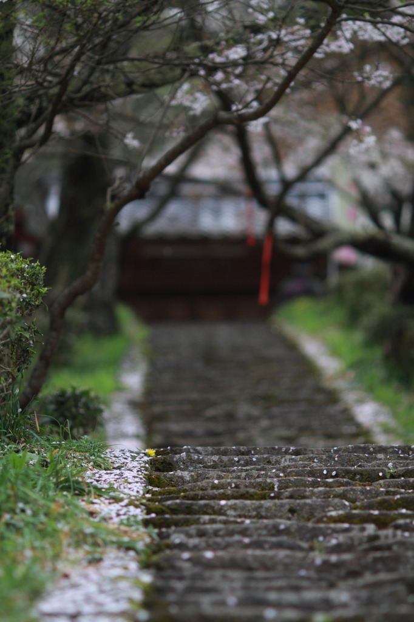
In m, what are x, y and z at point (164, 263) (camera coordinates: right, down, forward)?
(-1.16, -1.31, 29.72)

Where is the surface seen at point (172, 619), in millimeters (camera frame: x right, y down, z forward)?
(-126, 1132, 3957)

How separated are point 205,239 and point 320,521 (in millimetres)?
23910

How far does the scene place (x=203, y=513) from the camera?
588 cm

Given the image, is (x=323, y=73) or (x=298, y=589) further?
(x=323, y=73)

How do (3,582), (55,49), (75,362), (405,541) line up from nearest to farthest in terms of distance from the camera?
(3,582)
(405,541)
(55,49)
(75,362)

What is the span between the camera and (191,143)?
8.59 m

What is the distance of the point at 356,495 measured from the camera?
20.0 feet

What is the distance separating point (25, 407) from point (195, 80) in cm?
434

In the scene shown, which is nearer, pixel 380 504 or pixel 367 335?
pixel 380 504

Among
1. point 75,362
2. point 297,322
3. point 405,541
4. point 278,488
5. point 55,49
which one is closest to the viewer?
point 405,541

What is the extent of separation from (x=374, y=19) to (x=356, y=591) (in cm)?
528

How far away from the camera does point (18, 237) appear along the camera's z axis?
29.0m

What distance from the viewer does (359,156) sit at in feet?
66.0

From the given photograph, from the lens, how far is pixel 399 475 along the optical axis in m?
6.72

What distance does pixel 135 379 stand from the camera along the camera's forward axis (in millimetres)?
17844

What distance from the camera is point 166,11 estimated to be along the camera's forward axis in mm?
13406

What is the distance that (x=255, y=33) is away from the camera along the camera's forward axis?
10000mm

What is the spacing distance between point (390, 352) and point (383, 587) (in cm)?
1161

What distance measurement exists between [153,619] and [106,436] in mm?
8932

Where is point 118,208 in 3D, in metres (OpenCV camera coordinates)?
(-0.72, -0.83, 8.73)

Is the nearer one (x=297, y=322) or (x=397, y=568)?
(x=397, y=568)

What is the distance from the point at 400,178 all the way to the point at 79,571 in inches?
784
